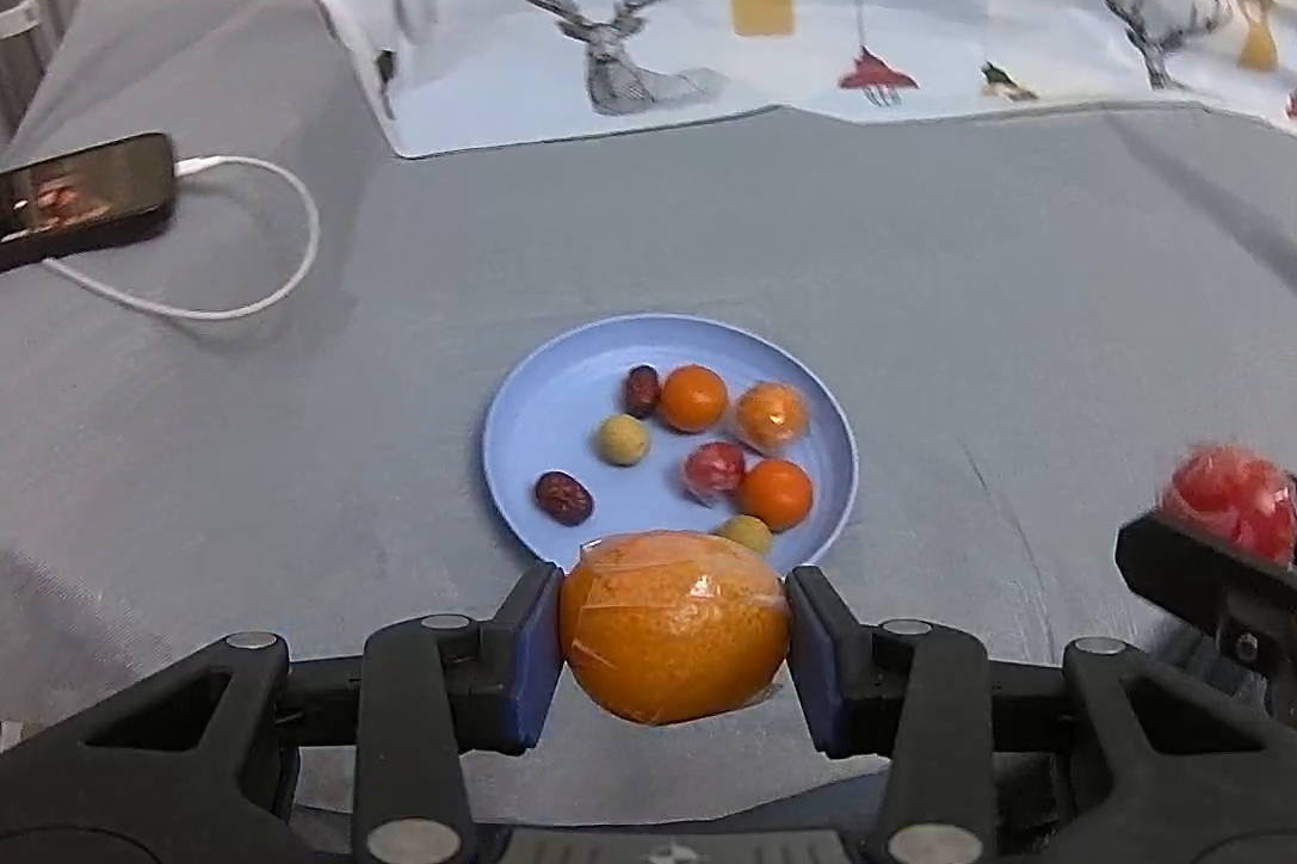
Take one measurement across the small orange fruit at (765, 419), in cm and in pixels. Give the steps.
True size: about 3.9 cm
Edges: (742, 438), (798, 394)
Size in the image = sqrt((798 - 742)^2 + (438 - 394)^2) = 71 px
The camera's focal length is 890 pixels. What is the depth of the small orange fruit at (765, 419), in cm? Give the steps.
Depth = focal length * true size / size in the image = 890 * 3.9 / 71 = 48.9 cm
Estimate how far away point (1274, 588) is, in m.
0.13
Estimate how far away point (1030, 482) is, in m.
0.48
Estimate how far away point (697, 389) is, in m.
0.48
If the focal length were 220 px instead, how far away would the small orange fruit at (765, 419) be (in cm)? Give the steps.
Depth = focal length * true size / size in the image = 220 * 3.9 / 71 = 12.1 cm
